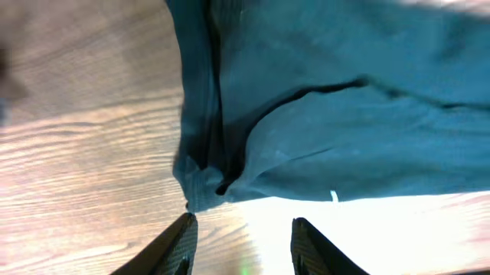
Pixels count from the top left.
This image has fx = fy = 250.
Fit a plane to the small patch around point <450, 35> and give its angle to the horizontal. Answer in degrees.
approx. 0 deg
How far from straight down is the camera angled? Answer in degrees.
approx. 36 deg
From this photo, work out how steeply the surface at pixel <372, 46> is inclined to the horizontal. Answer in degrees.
approx. 1 deg
